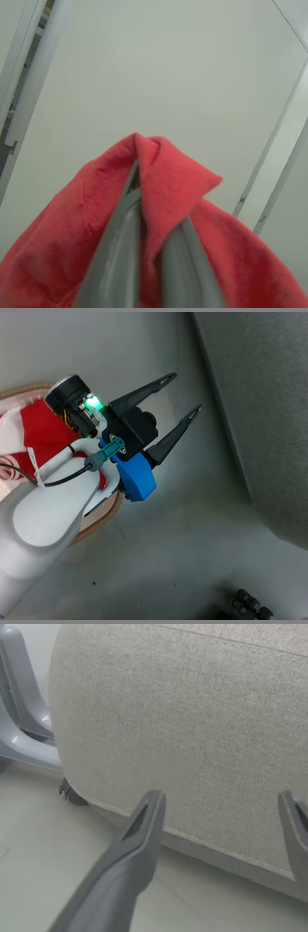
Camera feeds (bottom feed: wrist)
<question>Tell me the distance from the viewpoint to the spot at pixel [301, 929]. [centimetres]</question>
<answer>Estimated at 36.3 cm.</answer>
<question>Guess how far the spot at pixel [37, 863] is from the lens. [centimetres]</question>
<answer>Around 48.7 cm.</answer>
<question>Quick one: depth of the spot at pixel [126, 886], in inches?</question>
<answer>Close to 3.1 in.</answer>
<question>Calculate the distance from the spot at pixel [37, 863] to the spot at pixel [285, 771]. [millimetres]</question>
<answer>Roughly 396 mm in a straight line.</answer>
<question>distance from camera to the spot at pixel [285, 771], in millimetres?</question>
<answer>Approximately 230 mm.</answer>
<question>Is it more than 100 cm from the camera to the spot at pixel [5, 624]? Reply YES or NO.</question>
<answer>NO</answer>
